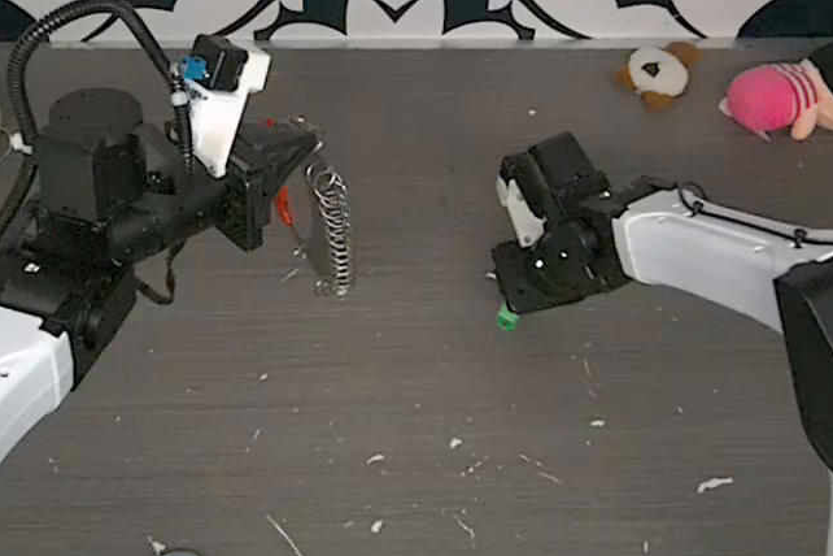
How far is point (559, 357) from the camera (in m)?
0.97
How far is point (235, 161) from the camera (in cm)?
68.5
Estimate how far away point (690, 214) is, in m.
0.68
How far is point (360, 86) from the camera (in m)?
1.24
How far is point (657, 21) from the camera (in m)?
1.28
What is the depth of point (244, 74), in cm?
67.1
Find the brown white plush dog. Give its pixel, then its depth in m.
(657, 77), 1.183 m
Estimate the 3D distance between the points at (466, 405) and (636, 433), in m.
0.16
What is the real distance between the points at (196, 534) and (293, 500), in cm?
8.9
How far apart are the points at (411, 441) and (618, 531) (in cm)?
19.7
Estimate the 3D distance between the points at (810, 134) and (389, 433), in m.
0.59
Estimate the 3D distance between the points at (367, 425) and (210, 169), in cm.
36.3
